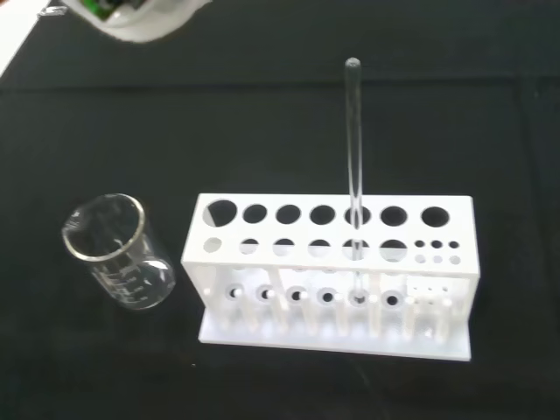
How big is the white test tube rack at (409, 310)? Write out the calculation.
True size ~ 22.6 cm
Edge pixels: (189, 275), (477, 278)
Size in the image = sqrt((477 - 189)**2 + (278 - 275)**2) = 288 px
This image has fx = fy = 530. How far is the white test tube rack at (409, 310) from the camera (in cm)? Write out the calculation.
Depth = focal length * true size / size in the image = 530 * 22.6 / 288 = 41.6 cm
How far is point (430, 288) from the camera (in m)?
0.457
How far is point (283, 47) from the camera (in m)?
0.723
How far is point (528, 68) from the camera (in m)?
0.633
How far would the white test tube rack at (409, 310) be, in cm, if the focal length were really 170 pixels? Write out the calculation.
Depth = focal length * true size / size in the image = 170 * 22.6 / 288 = 13.3 cm
